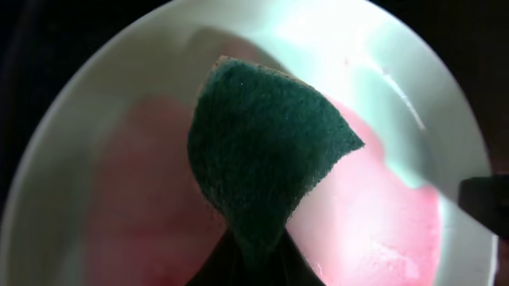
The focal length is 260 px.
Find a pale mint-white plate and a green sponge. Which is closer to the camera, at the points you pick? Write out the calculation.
Pale mint-white plate: pixel (315, 36), depth ~ 11.2 cm
Green sponge: pixel (273, 136), depth ~ 7.9 cm
Comparison: 7.9 < 11.2
Closer to the camera: green sponge
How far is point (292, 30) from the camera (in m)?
0.109
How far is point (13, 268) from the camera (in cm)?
8.0
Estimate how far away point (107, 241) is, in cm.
9.7
